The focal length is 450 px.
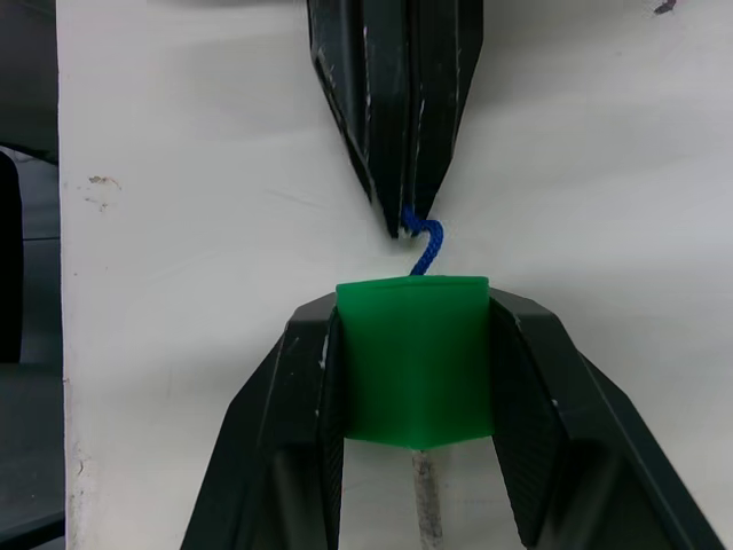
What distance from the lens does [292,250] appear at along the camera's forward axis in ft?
0.347

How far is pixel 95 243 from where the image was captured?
105mm

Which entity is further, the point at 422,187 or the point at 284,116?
the point at 284,116

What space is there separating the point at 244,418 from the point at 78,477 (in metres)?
0.061

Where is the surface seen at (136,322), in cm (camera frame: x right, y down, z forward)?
(-5.3, 1.2, 10.2)

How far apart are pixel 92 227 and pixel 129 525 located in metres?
0.067

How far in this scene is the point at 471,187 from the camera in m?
0.108

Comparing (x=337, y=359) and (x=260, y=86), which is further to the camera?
(x=260, y=86)

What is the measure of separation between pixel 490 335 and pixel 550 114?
0.065 metres

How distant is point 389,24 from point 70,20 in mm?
93

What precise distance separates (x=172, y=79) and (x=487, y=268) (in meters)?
0.093

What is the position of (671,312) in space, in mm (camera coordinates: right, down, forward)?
(73, 10, 105)

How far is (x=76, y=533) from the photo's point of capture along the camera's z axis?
0.093 metres

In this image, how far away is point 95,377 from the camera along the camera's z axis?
9.9cm

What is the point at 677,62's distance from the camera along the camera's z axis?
12.1cm

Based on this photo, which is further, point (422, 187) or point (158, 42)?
point (158, 42)

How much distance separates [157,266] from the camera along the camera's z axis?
10.5 centimetres

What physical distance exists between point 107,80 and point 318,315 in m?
0.087

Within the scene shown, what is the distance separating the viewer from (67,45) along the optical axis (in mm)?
115

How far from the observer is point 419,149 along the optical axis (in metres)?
0.082

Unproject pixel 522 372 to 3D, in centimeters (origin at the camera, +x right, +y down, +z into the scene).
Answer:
(2.4, 1.6, 6.9)
